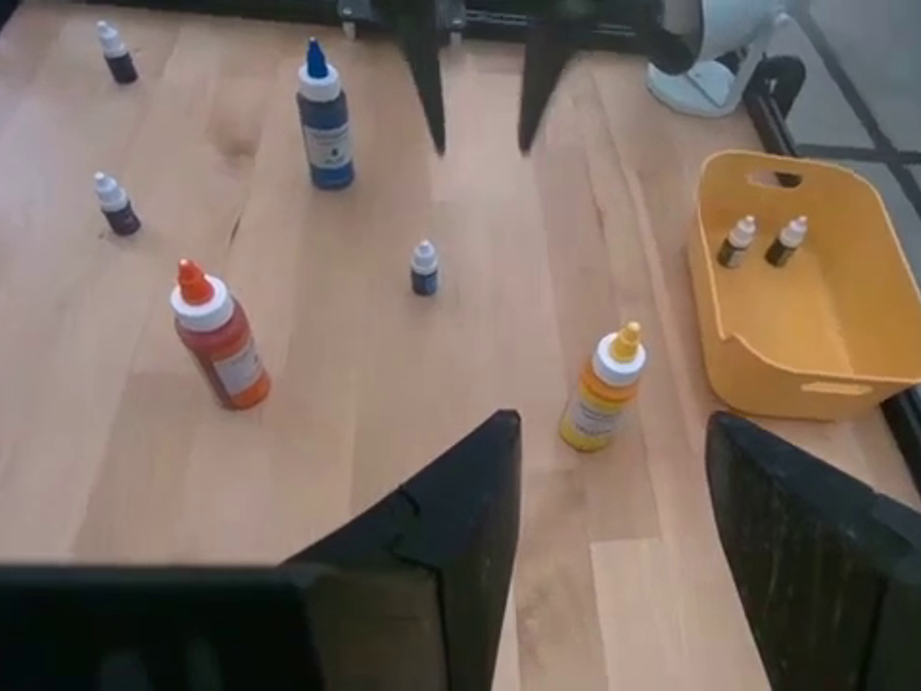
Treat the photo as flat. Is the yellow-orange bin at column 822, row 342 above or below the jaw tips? In the photo, the yellow-orange bin at column 822, row 342 is above the jaw tips.
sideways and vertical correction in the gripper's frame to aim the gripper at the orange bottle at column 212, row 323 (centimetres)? The sideways and vertical offset from the gripper's axis to the orange bottle at column 212, row 323 is 18.4 cm to the left and 4.9 cm down.
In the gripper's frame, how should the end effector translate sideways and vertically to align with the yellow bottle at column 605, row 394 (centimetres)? To center the yellow bottle at column 605, row 394 on the tool axis, the gripper moves 2.2 cm to the right and 9.6 cm down.
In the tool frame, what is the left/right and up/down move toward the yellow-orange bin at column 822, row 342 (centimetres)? It's 20.7 cm to the right and 11.8 cm down.
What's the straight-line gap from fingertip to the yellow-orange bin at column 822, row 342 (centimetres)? Something like 43.5 cm.
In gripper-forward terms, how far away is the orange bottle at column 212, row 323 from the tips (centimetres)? 20.7 cm along the approach axis.
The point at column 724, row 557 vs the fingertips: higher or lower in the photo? In the photo, the point at column 724, row 557 appears lower than the fingertips.
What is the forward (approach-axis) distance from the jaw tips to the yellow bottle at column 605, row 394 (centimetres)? The yellow bottle at column 605, row 394 is 22.3 cm ahead.
